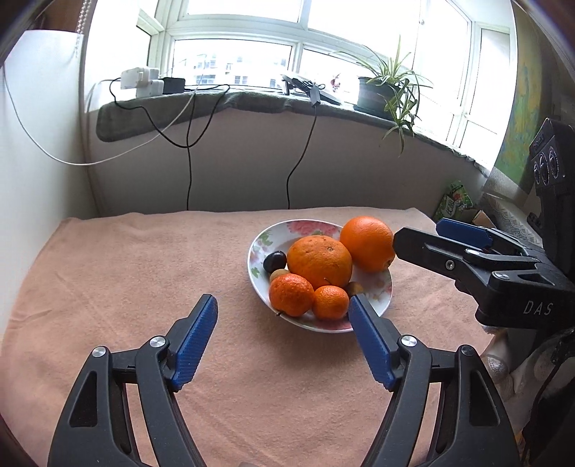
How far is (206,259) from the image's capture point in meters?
0.274

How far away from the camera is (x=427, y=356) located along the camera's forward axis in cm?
5.9

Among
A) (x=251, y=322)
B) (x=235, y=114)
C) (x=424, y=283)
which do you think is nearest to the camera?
(x=251, y=322)

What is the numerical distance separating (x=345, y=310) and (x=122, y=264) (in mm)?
277

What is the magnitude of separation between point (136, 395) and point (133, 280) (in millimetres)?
142

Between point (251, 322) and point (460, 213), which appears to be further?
point (460, 213)

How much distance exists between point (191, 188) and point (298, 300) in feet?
1.259

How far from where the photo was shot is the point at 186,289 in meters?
0.231

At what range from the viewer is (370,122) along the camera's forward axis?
472 mm

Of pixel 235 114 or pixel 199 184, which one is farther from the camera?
pixel 199 184

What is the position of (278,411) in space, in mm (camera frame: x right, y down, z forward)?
(-4, 144, 143)

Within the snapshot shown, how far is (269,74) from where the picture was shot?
0.979m

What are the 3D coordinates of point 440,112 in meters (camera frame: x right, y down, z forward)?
(1.333, -1.074, 1.289)

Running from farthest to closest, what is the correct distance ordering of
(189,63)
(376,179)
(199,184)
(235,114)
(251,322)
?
1. (189,63)
2. (376,179)
3. (199,184)
4. (235,114)
5. (251,322)

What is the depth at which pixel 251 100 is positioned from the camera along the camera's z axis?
1.249ft

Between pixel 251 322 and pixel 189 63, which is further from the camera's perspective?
pixel 189 63

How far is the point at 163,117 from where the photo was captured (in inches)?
13.57

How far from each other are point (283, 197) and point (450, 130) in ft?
6.567

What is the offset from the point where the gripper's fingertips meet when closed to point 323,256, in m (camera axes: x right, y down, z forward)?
(0.041, -0.017, 0.090)

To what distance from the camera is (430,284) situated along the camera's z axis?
0.949ft

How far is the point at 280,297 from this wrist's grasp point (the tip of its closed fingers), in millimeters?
53

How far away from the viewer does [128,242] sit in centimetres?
26.7

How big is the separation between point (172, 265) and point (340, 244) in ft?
0.678

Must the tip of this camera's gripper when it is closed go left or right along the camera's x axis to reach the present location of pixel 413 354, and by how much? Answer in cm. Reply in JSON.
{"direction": "right", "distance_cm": 4.8}

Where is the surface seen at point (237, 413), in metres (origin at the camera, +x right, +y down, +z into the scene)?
(-0.038, 0.143, 0.137)

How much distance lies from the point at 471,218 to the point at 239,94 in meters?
0.943

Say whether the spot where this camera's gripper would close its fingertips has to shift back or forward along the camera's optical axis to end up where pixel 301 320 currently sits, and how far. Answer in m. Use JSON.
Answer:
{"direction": "forward", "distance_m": 0.065}
